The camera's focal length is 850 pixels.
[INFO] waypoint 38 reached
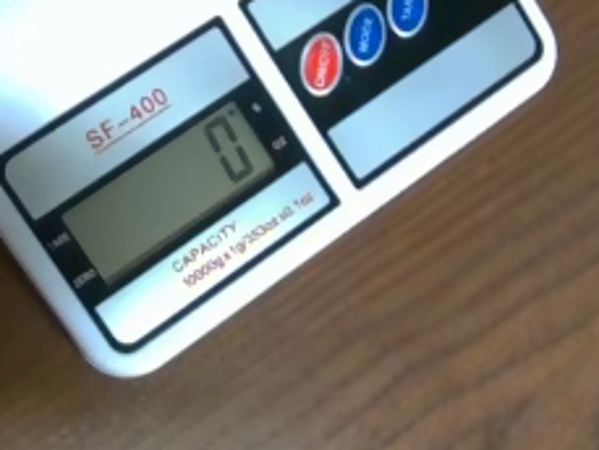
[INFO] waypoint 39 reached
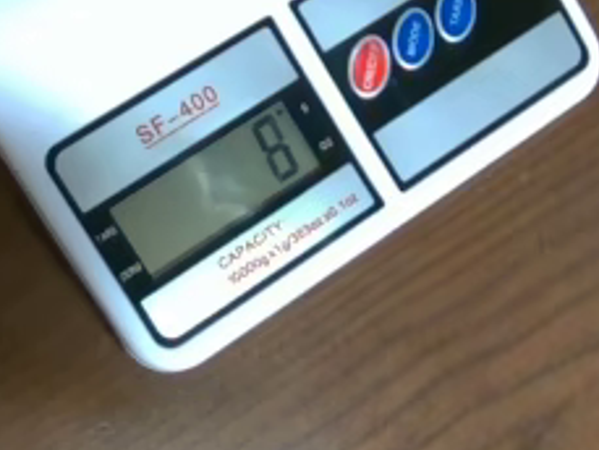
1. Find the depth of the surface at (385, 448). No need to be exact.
It's about 224 millimetres away.
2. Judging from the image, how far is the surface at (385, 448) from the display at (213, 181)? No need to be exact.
I'd say 83 millimetres.
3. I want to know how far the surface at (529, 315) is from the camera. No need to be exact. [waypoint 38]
Roughly 244 millimetres.
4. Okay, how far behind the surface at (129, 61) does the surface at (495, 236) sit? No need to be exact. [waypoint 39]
By about 44 millimetres.
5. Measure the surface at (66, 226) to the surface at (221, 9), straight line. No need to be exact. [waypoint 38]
Roughly 66 millimetres in a straight line.
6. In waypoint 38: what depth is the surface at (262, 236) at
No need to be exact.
Somewhere near 210 millimetres.
